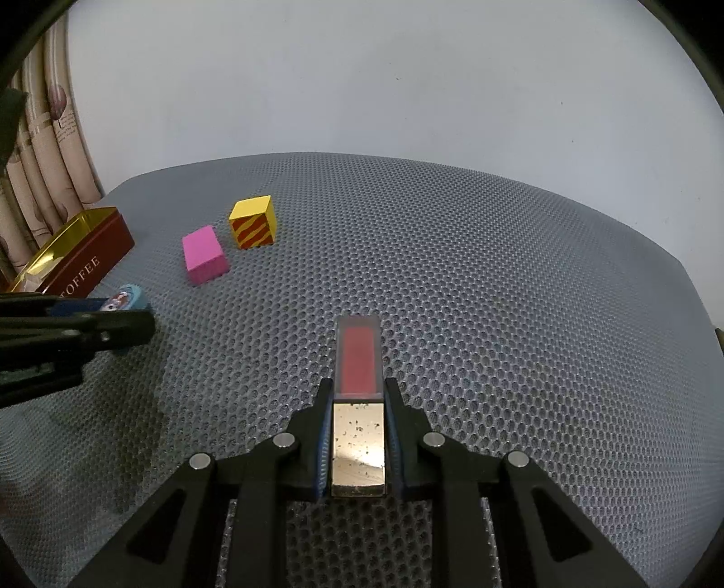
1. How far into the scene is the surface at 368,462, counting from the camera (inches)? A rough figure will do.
About 3in.
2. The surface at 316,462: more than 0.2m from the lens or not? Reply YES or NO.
NO.
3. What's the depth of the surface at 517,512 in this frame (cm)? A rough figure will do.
About 4cm.
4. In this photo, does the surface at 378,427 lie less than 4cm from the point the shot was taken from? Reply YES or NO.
NO.
